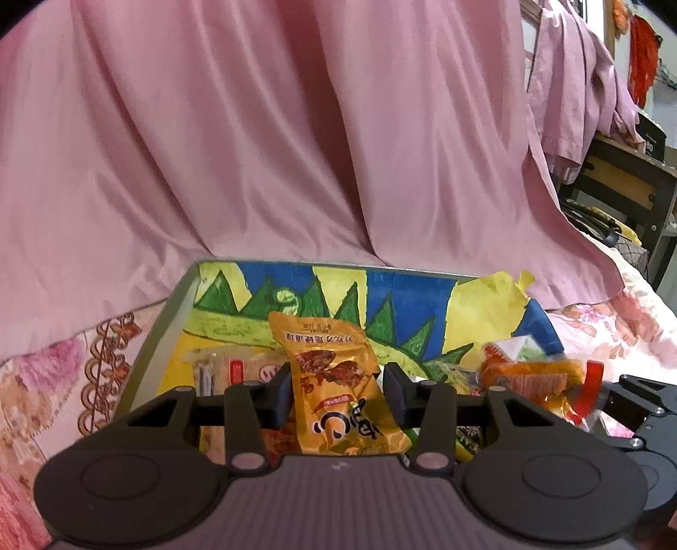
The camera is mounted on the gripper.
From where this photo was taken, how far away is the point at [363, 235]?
42.4 cm.
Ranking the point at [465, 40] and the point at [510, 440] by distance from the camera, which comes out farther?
The point at [465, 40].
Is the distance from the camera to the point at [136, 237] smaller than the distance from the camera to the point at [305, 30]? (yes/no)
No.
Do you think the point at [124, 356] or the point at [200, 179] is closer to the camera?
The point at [124, 356].
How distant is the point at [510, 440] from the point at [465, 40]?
49.3 cm.
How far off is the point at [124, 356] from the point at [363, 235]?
32.6 cm.
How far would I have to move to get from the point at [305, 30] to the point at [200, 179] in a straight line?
21.9 cm.
